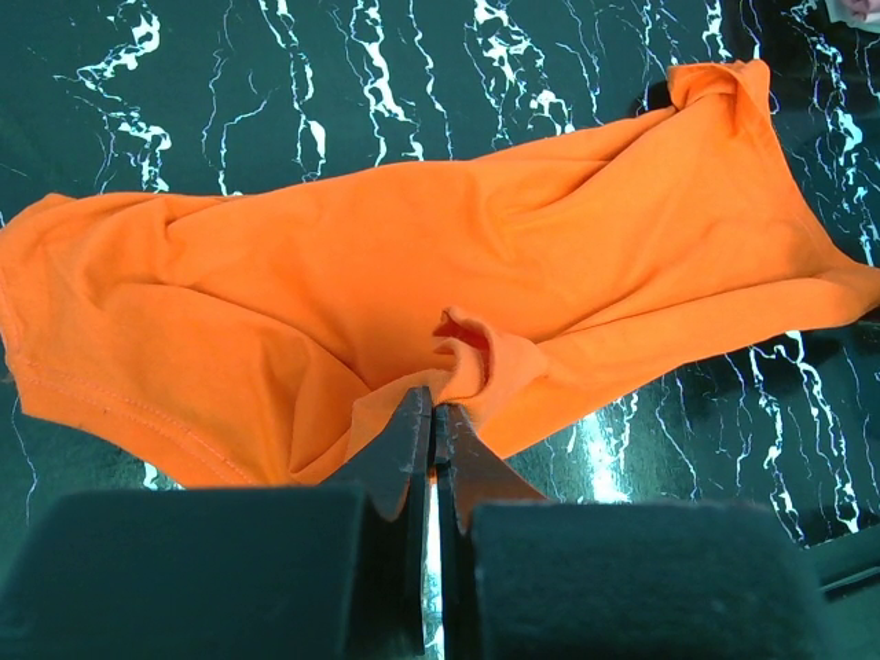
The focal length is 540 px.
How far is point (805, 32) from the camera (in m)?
0.51
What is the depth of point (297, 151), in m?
0.36
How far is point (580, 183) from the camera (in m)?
0.40
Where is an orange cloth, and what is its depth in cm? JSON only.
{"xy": [234, 337], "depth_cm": 32.0}
